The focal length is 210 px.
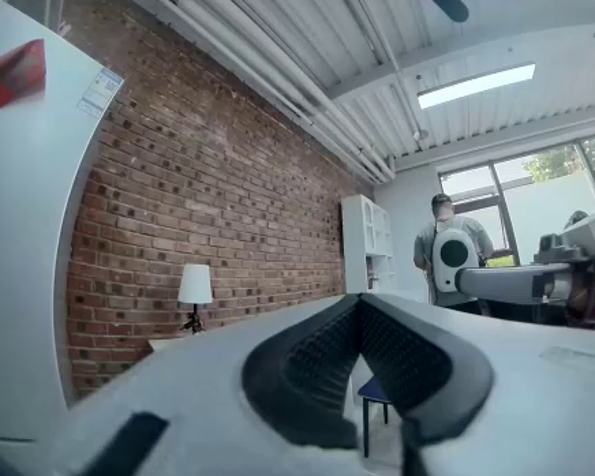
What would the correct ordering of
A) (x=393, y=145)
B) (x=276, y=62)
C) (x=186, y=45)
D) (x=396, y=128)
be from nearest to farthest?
1. (x=186, y=45)
2. (x=276, y=62)
3. (x=396, y=128)
4. (x=393, y=145)

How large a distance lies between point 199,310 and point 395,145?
3104 mm

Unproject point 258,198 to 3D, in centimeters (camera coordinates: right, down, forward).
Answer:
(-29.5, -28.7, 154.4)

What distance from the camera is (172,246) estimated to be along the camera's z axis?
1082 millimetres

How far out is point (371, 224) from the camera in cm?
231.4

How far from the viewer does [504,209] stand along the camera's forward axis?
2.087 m

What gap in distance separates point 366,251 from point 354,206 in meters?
0.524

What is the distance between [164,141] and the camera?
1.042 m

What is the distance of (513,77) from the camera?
763mm

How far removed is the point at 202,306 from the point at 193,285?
0.268 metres

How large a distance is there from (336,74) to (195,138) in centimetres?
147.1

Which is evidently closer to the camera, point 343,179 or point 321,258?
point 321,258

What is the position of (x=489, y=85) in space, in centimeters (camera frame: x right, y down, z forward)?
(159.1, -128.1, 94.9)

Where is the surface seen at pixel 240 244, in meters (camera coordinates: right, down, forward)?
(-0.374, 0.049, 1.405)

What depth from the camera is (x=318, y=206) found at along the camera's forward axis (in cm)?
209.2

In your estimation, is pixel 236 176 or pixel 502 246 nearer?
pixel 236 176

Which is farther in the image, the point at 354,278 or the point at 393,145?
the point at 393,145

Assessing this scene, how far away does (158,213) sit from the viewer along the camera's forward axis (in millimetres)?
1035

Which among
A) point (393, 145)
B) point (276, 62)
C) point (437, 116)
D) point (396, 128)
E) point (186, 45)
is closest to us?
point (186, 45)

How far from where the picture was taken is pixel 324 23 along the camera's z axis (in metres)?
1.131

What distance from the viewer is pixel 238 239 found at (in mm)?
1391

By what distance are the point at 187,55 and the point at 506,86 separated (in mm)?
3262

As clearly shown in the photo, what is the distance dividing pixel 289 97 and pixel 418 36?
132.0cm
